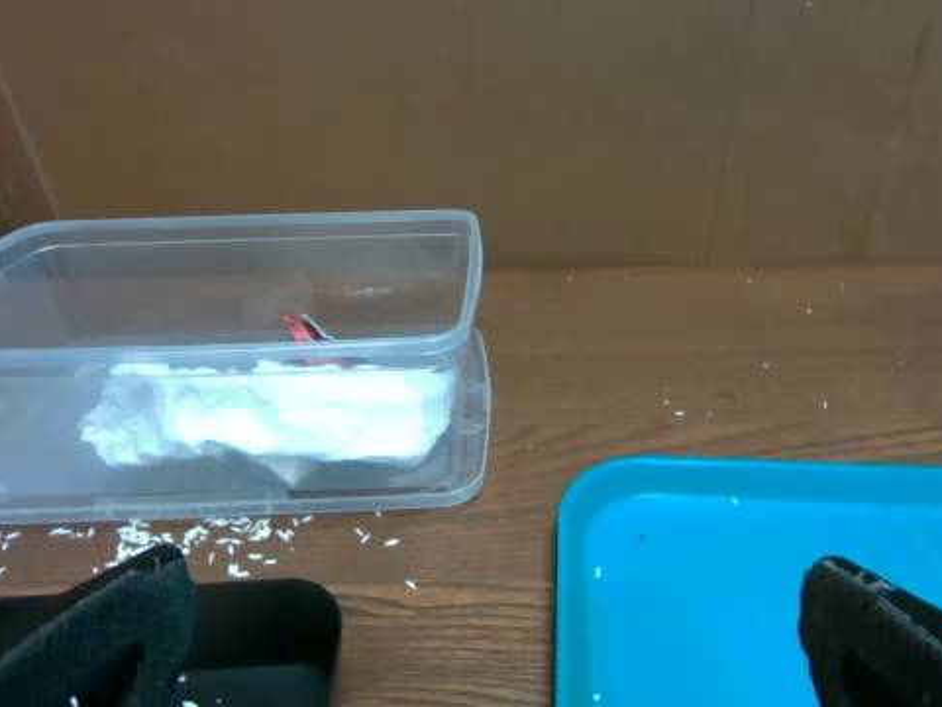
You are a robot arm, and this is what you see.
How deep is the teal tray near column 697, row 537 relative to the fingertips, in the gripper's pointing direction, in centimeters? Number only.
17.7
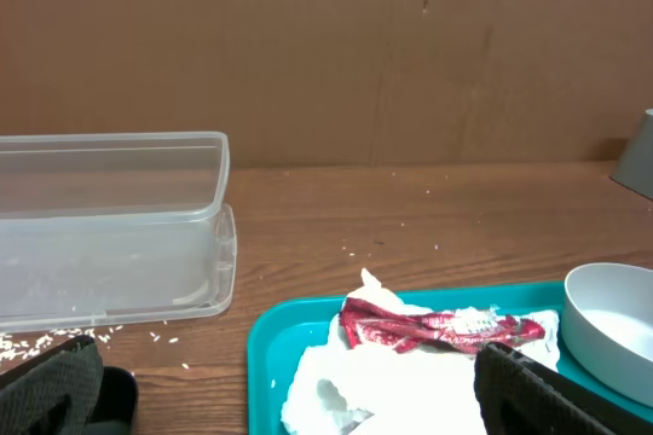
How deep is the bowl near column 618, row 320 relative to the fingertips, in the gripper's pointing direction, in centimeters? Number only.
18.5
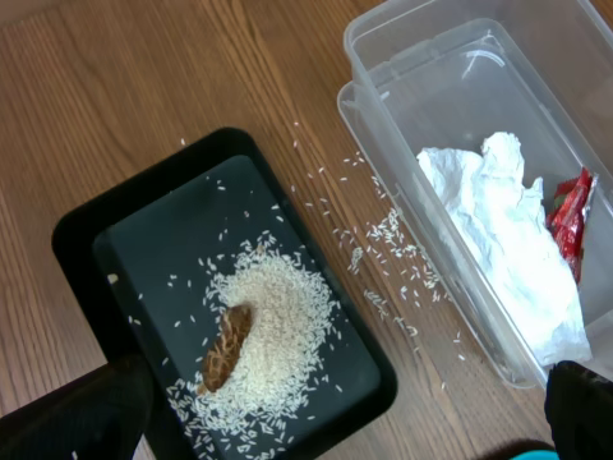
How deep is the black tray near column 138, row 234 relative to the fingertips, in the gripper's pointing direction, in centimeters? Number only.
26.6
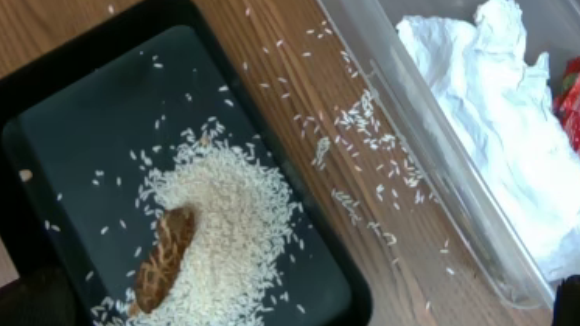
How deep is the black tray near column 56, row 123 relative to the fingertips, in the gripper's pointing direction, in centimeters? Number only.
26.6
